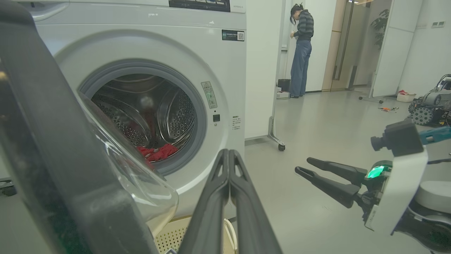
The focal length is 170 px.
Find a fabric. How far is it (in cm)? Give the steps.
Pixel: (300, 66)
Edge pixels: (295, 95), (304, 40)
Size in the image = √((304 − 295)² + (95 − 40)²) = 56 px
True size ≈ 88.5 cm
Depth = focal length × true size / size in the image = 170 × 88.5 / 56 = 268.7 cm
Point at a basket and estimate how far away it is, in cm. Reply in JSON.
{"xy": [168, 239], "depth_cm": 53.9}
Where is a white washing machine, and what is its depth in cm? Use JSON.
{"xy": [149, 54], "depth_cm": 38.7}
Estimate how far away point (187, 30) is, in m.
0.389
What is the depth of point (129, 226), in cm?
8.4
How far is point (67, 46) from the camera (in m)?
0.319
